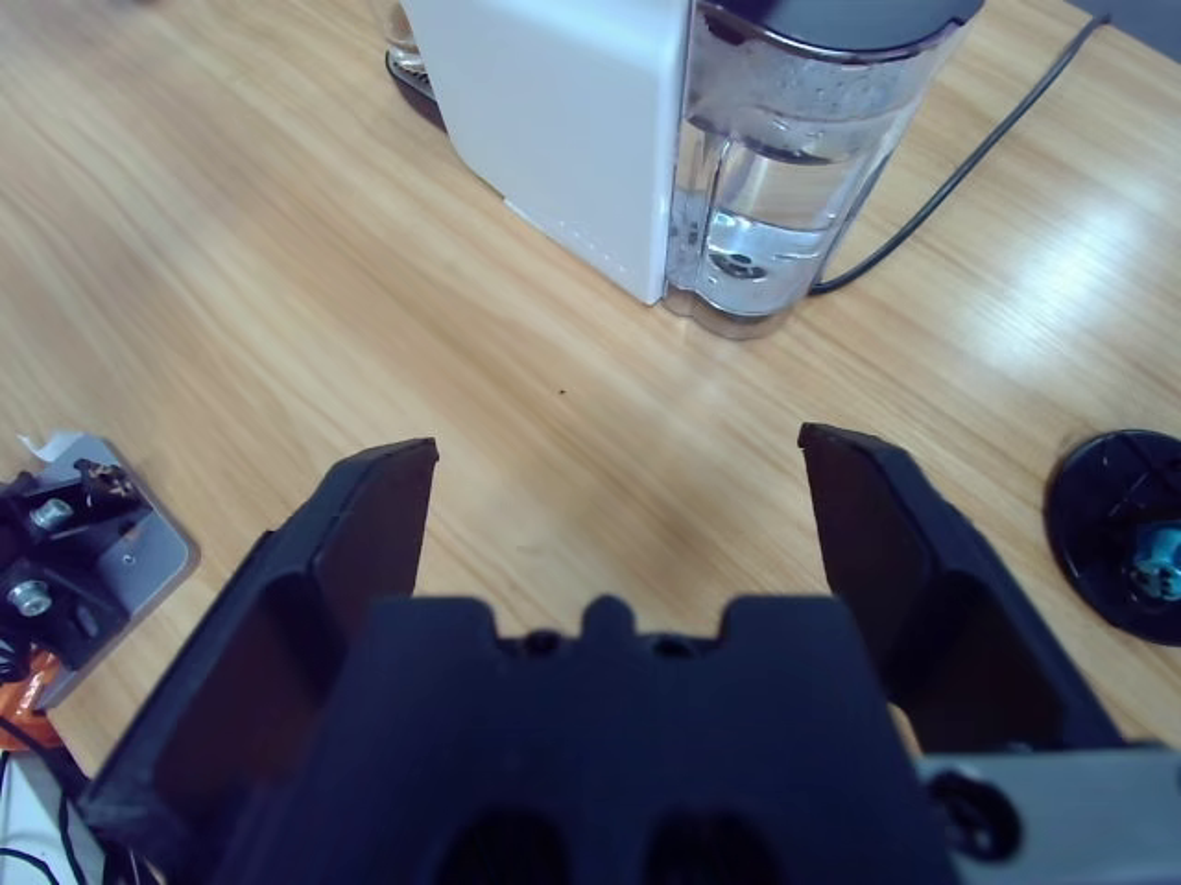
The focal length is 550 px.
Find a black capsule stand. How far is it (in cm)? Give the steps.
Pixel: (1115, 509)
Edges: (1111, 432), (1111, 624)
Size in the image = 624 - 432 = 192 px
Real size ≈ 9.9 cm
Distance = focal length · real size / size in the image = 550 · 9.9 / 192 = 28.4 cm
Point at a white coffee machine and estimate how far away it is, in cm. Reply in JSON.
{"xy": [552, 111], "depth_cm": 25.1}
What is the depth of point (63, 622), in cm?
26.0
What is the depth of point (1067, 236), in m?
0.331
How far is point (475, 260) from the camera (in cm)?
34.3
